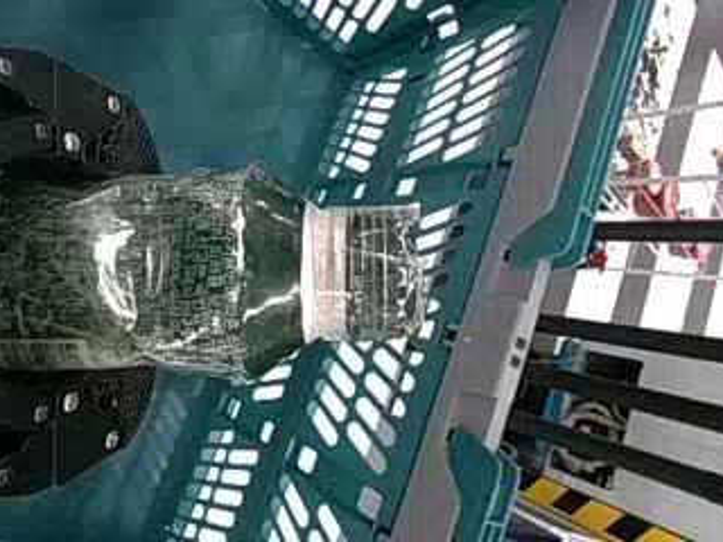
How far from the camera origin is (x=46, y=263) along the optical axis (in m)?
0.133

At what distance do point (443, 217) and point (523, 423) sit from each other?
1.431m

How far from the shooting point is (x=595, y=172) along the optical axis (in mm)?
222

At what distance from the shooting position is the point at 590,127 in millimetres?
224

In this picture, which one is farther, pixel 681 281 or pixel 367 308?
pixel 681 281

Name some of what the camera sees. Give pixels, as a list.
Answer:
- clear plastic bottle [175, 269]

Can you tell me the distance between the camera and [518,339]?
213 mm

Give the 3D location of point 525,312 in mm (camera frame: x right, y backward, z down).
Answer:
(69, -212, 18)

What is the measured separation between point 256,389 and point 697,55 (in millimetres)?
3598

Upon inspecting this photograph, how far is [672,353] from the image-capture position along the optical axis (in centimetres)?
128.2

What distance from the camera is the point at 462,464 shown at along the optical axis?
200 mm

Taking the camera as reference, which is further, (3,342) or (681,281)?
(681,281)

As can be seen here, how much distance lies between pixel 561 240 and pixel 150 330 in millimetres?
164

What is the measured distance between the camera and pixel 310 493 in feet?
0.838

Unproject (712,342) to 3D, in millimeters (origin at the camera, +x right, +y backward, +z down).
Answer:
(852, -1232, 173)

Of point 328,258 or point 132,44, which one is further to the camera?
point 132,44

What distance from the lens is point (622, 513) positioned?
1653 mm

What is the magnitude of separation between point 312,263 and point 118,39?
26.7 cm
